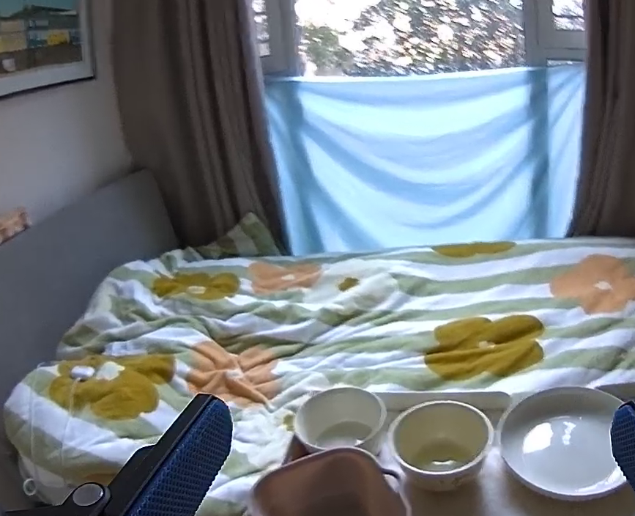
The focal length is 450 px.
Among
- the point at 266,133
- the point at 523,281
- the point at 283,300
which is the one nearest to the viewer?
the point at 523,281

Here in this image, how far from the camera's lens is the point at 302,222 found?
1845mm

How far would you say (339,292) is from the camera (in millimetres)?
1268

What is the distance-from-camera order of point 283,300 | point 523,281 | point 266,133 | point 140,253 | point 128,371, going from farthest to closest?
point 266,133, point 140,253, point 283,300, point 523,281, point 128,371

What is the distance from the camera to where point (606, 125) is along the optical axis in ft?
4.000

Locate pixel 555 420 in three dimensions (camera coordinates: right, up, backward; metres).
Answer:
(0.294, -0.209, -0.490)

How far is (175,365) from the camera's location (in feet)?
3.309

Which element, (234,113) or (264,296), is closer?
(264,296)

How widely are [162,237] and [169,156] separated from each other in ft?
1.029

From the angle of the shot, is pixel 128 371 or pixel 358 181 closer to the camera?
pixel 128 371

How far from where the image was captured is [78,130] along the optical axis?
1.389 meters

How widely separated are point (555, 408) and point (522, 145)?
1.260 metres

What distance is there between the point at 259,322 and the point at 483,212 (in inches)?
37.88

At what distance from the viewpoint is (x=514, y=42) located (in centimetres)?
140.3

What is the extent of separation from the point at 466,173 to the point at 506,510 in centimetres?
138.6

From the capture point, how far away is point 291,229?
187.0 cm

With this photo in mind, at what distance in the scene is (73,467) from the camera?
0.722 metres

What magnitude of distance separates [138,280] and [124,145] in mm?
674

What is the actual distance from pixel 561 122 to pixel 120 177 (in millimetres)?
1670

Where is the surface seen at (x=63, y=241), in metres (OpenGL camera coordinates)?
(-0.776, 0.053, -1.207)

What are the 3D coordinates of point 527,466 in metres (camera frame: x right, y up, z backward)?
(0.231, -0.243, -0.440)

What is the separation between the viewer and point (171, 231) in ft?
5.662

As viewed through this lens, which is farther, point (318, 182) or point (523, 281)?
point (318, 182)
